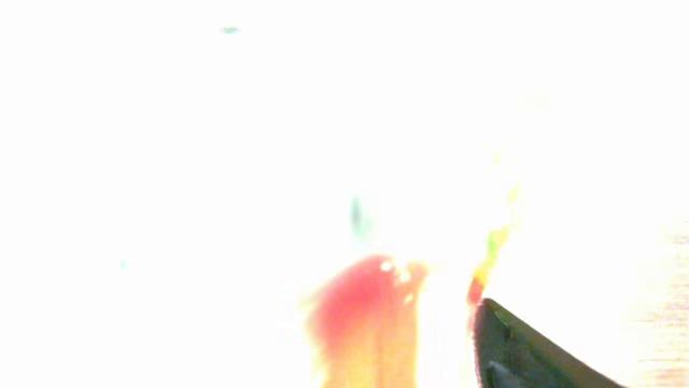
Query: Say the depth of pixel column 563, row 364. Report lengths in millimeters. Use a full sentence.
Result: Measured from the camera, pixel column 563, row 364 is 61mm away.
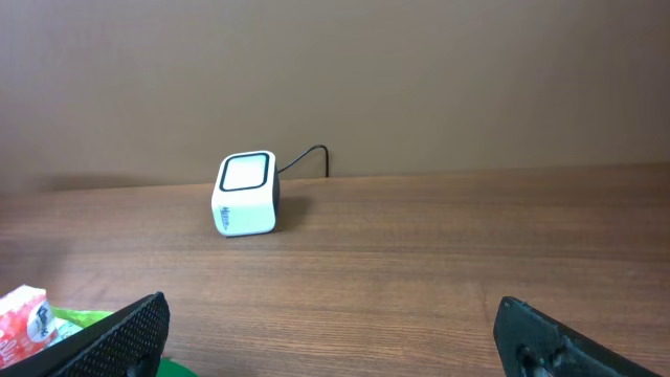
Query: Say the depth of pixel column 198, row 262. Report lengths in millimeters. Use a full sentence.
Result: Measured from the camera, pixel column 198, row 262 is 453mm away.
